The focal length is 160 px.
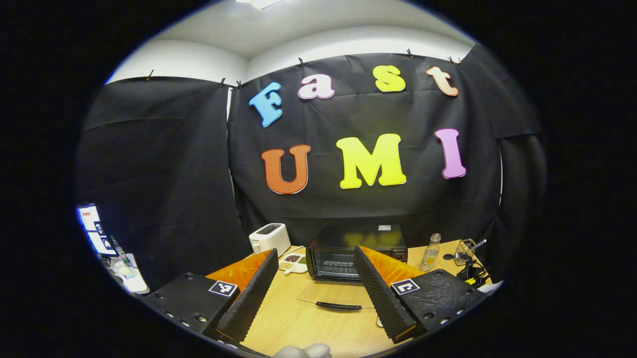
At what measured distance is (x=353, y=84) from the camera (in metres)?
0.714

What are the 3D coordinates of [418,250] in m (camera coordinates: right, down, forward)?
(0.487, 0.370, 0.577)

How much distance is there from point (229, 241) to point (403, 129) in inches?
48.94

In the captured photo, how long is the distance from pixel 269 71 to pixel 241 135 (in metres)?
0.612

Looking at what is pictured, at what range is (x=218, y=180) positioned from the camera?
2.764 feet

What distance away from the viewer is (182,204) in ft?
2.085

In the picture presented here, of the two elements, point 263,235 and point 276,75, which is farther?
point 276,75

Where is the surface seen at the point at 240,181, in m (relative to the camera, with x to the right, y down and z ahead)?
(-0.485, -0.002, 0.928)

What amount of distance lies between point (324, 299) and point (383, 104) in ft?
3.249

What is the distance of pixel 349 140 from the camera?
75.6cm

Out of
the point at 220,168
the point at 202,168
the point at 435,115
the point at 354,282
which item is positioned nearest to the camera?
the point at 354,282

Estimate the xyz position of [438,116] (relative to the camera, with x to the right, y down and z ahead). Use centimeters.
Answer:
(63.5, -38.8, 58.0)

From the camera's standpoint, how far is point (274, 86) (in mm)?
837

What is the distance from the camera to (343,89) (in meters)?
0.735

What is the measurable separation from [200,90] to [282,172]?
90.6 centimetres

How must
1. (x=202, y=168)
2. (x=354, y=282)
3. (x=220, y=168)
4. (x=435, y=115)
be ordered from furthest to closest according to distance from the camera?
1. (x=220, y=168)
2. (x=202, y=168)
3. (x=435, y=115)
4. (x=354, y=282)

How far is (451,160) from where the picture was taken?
1.876 ft

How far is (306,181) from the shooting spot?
2.694 feet

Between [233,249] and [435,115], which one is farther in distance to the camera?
[233,249]

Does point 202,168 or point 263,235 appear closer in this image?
point 263,235

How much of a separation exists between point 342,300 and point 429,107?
3.406ft

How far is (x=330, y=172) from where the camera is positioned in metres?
0.786

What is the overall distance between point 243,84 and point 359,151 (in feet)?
3.464
